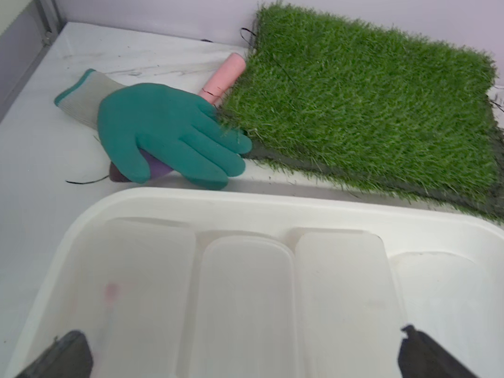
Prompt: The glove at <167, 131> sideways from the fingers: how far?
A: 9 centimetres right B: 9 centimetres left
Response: B

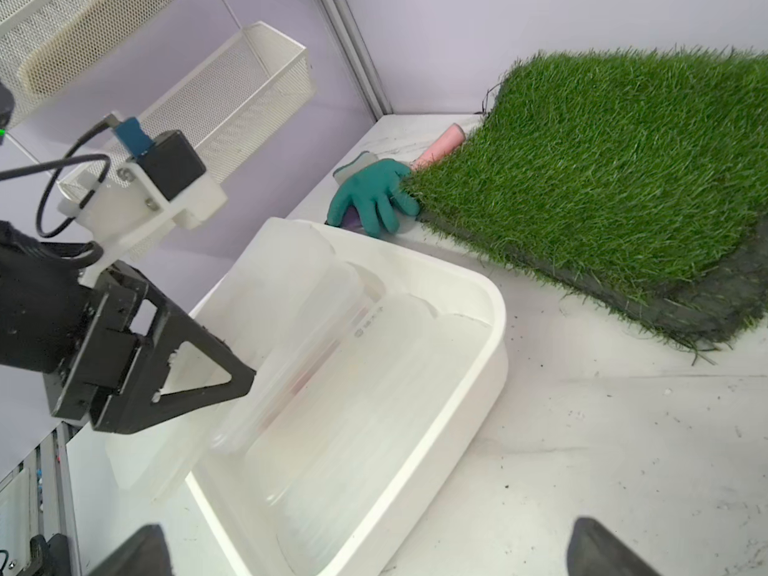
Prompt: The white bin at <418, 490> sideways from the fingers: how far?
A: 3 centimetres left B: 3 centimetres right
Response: B

